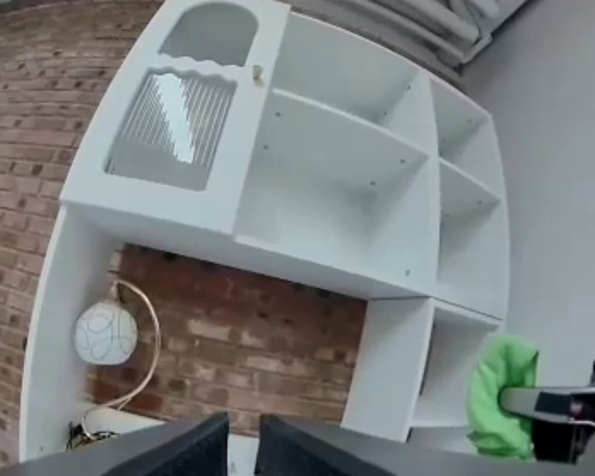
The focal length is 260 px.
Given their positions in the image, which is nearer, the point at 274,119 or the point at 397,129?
the point at 274,119

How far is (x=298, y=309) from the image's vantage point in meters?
0.73

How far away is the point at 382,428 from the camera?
47.4cm

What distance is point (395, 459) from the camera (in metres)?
0.06

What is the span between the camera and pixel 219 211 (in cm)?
39.3

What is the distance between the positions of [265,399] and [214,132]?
0.67 metres

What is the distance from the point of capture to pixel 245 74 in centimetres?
48.1

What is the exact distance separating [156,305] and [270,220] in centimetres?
39.0

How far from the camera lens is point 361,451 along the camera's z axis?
6.6 centimetres

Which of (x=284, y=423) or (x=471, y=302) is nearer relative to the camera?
(x=284, y=423)

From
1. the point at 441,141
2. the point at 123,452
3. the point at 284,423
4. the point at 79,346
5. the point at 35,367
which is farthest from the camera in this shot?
the point at 441,141

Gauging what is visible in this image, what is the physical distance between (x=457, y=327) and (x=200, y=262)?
0.76 m

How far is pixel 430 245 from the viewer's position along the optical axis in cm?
54.2

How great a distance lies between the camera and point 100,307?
0.40m

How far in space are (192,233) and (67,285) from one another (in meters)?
0.26

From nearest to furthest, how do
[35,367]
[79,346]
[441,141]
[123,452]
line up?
[123,452] → [35,367] → [79,346] → [441,141]

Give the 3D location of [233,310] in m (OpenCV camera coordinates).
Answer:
(-0.172, 0.197, 0.668)

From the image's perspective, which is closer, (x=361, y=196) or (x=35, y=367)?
(x=35, y=367)

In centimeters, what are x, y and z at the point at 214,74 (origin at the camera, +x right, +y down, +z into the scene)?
(-14.7, -32.7, 46.3)

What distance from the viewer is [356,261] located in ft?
2.46

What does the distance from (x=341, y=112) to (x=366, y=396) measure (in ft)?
2.15

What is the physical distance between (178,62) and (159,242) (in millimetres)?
380

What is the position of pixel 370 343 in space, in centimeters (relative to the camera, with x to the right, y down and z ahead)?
(19.7, 26.5, 63.8)
